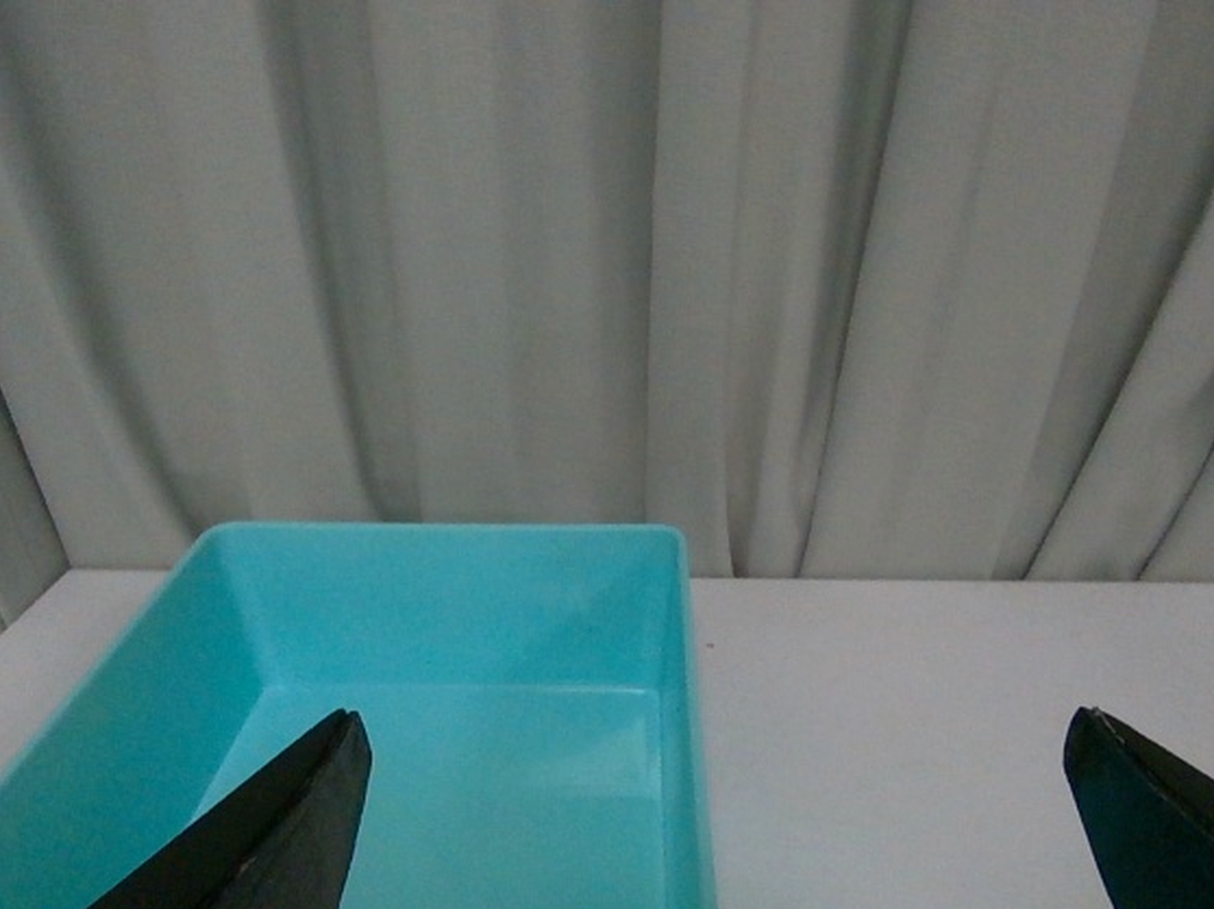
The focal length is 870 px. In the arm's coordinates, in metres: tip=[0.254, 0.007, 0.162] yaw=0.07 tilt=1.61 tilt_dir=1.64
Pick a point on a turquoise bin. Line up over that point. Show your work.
Turquoise bin: pixel (527, 901)
Where the gripper would land: below the picture
Offset right in the picture ≈ -0.044 m
Offset up in the picture ≈ 0.172 m
Picture right, in the arm's axes = (cos(yaw), sin(yaw)) = (cos(0.07), sin(0.07)) = (0.998, 0.070)
Picture up, in the arm's axes = (-sin(yaw), cos(yaw)) = (-0.070, 0.998)
Move = offset right * picture right + offset up * picture up = -0.044 * (0.998, 0.070) + 0.172 * (-0.070, 0.998) = (-0.056, 0.169) m
Goal = tip + move = (0.254, 0.007) + (-0.056, 0.169) = (0.198, 0.176) m
Length of the move = sqrt((-0.056)^2 + 0.169^2) = 0.178 m
Lined up to begin with (within 0.02 m)? 0.178 >= 0.02, so no
